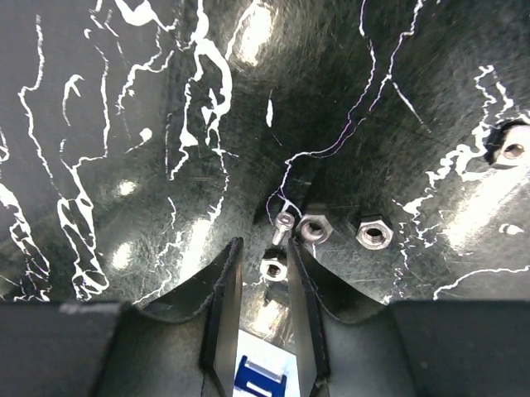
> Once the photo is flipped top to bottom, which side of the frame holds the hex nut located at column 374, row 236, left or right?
right
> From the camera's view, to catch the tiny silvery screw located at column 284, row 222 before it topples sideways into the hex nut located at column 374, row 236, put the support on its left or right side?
right
